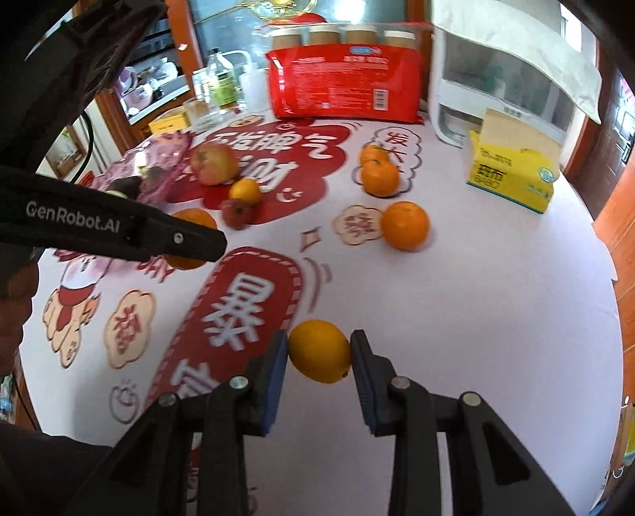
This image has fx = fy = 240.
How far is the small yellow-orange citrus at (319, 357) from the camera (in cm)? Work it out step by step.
Physical span ≈ 3.2 cm
Endpoints: (319, 319), (319, 382)
Span in pixels = 382 - 319 = 63 px
Depth = focal length × physical span / span in pixels = 240 × 3.2 / 63 = 12.2 cm
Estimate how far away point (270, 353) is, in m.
0.098
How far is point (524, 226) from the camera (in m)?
0.220
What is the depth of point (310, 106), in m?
0.376
